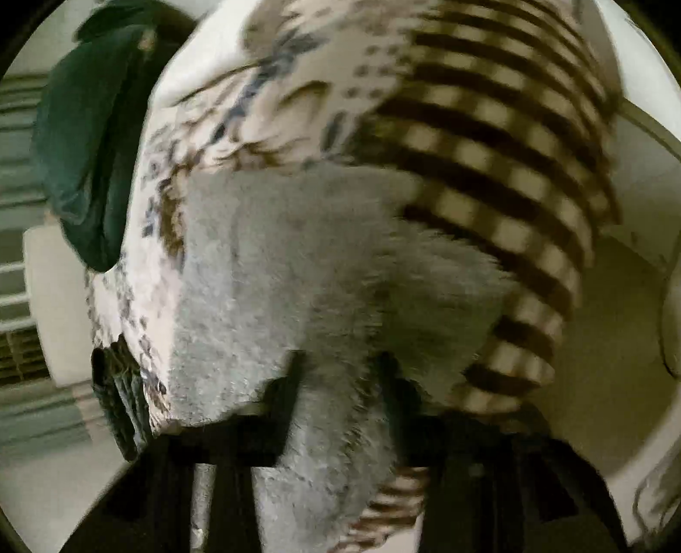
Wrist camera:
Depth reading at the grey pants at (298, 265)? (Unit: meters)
0.146 meters or so.
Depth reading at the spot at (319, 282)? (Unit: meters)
0.139 meters or so.
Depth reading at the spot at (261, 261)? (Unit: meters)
0.160 meters or so.
